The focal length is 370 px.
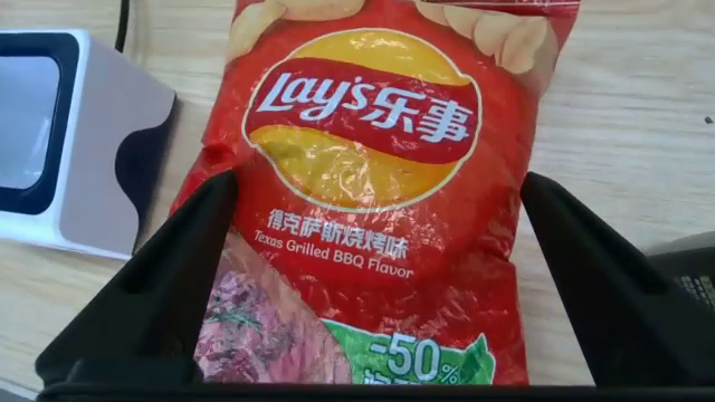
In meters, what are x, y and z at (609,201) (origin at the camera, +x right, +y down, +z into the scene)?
(0.129, -0.001, 0.184)

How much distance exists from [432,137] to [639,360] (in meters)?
0.086

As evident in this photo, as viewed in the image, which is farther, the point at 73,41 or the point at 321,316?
the point at 73,41

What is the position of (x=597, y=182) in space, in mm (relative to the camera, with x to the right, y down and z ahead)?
(124, -10, 186)

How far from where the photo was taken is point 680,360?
0.065m

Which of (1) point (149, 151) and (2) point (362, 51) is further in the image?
(1) point (149, 151)

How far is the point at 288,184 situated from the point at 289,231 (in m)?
0.016

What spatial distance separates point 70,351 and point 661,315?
0.112m

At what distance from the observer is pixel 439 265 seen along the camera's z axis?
4.85 inches

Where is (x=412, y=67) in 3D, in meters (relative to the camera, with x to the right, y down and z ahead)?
(0.023, -0.052, 0.141)

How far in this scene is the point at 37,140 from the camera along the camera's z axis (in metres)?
0.186

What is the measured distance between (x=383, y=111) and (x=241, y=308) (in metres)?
0.085

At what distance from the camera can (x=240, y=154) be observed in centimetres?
13.3

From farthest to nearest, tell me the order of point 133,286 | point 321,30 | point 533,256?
1. point 533,256
2. point 321,30
3. point 133,286

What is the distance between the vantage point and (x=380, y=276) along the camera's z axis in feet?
0.397

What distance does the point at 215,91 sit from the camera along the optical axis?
24.6 cm

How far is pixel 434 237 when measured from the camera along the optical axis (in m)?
0.124

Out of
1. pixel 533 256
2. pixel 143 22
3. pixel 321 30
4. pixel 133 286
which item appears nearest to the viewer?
pixel 133 286

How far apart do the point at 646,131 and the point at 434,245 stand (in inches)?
5.78

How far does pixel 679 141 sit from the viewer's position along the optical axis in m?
0.181

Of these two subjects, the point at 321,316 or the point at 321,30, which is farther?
the point at 321,30

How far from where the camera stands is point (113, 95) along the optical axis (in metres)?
0.196

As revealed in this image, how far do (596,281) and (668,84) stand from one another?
0.165m
